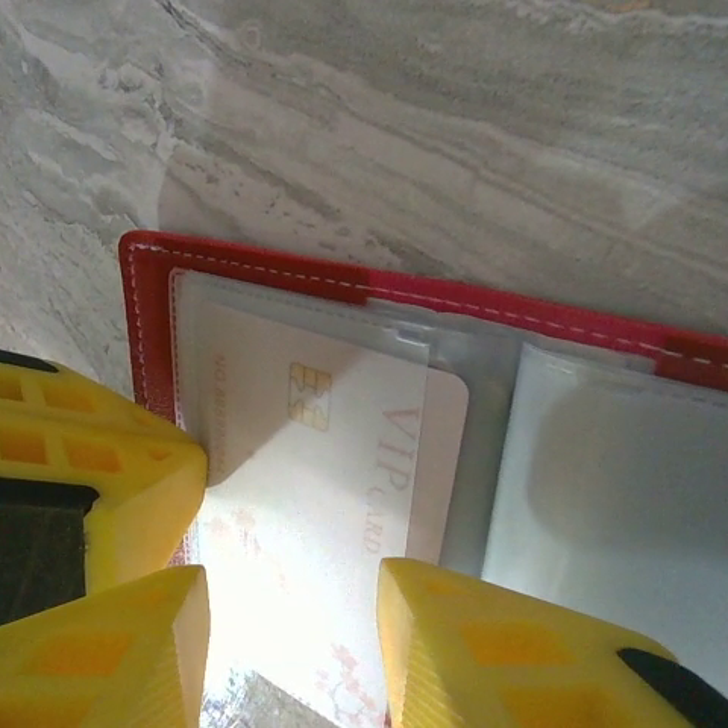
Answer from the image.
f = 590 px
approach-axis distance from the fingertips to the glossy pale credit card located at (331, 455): 2.0 cm.
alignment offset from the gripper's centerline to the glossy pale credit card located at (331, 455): Right: 0.7 cm and up: 1.1 cm.
